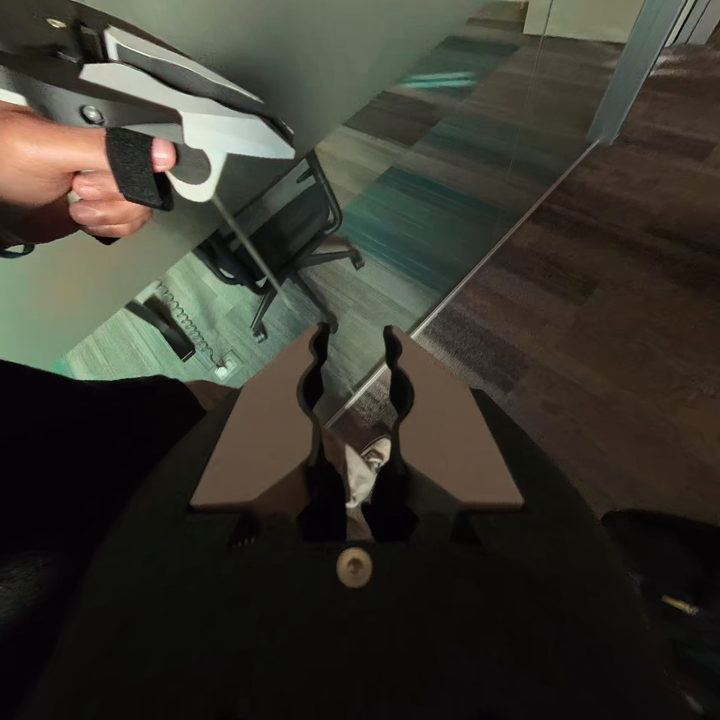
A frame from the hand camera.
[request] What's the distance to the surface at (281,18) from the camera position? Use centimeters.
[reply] 38.8
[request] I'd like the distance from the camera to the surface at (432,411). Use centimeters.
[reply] 8.6
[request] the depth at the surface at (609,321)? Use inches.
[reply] 48.0
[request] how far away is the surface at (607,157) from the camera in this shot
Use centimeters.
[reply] 156.8
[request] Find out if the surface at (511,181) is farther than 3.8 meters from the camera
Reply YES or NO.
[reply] NO
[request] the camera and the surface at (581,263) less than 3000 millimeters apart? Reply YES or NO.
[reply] YES
